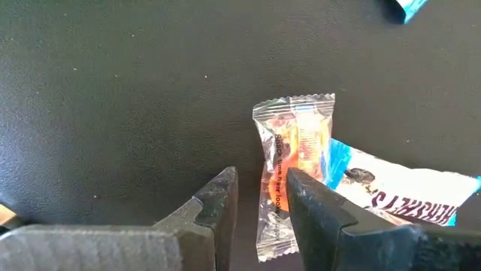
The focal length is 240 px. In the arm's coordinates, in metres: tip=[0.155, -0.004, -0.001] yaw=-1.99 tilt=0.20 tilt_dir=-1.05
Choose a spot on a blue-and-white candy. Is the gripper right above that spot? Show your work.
Blue-and-white candy: pixel (394, 193)
Where the gripper would land: (263, 177)
Offset right in the picture ~ 0.071 m
Offset up in the picture ~ -0.013 m
Picture right, in the arm's axes = (cos(yaw), sin(yaw)) = (cos(-1.99), sin(-1.99)) = (-0.407, -0.913)
Picture up, in the arm's axes = (-sin(yaw), cos(yaw)) = (0.913, -0.407)
Move = offset right * picture right + offset up * picture up = 0.071 * (-0.407, -0.913) + (-0.013) * (0.913, -0.407) = (-0.041, -0.060) m
New position = tip + move = (0.155, -0.004) + (-0.041, -0.060) = (0.114, -0.064) m
Length of the move = sqrt((-0.041)**2 + (-0.060)**2) = 0.073 m
Lined up (within 0.02 m)? 0.073 >= 0.02, so no
